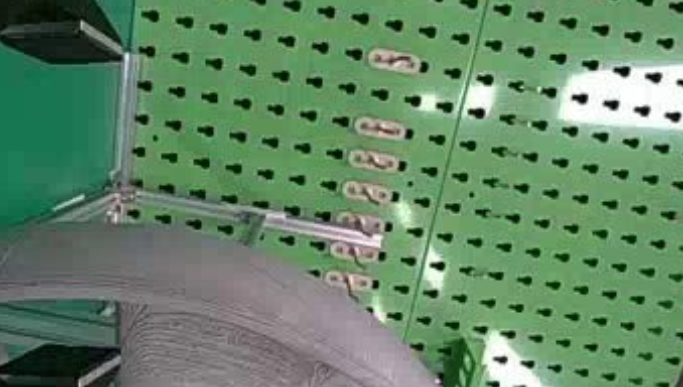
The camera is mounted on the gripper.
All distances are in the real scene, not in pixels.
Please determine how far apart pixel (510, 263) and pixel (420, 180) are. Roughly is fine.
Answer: about 8 inches
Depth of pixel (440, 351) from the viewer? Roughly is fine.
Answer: about 29 inches
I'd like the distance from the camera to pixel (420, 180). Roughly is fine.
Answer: about 27 inches
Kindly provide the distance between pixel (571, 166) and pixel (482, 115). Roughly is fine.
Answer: about 6 inches
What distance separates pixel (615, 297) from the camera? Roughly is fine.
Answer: about 29 inches
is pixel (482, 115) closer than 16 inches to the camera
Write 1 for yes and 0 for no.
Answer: 0
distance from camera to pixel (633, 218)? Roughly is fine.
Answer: about 28 inches
